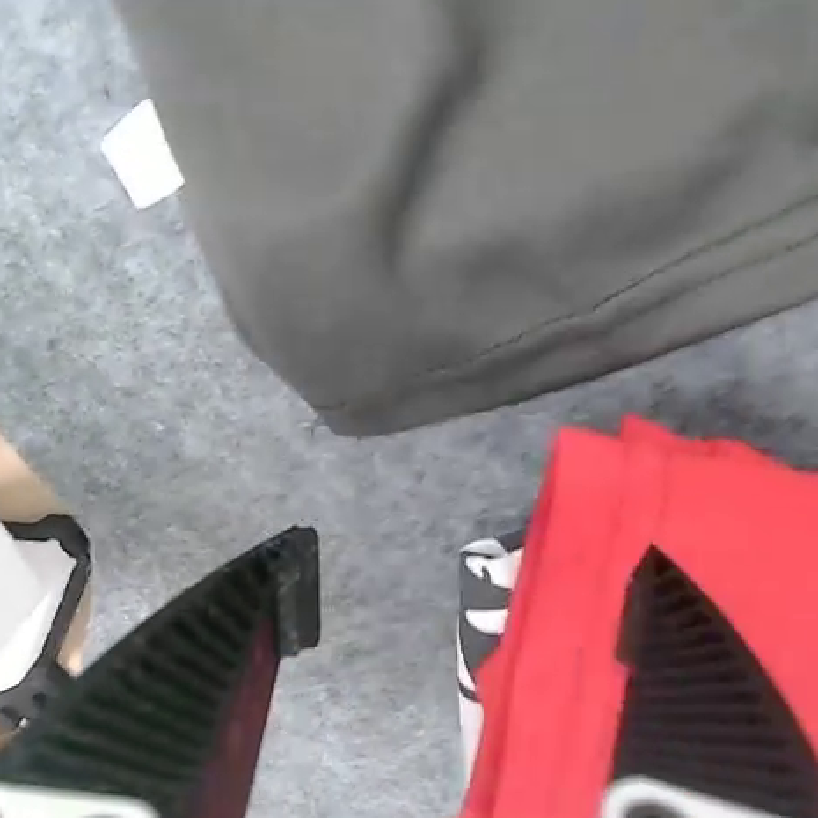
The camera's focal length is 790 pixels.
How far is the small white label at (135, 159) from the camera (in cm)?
18.7
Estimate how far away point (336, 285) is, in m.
0.181
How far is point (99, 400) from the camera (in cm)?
20.7
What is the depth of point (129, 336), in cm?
19.7
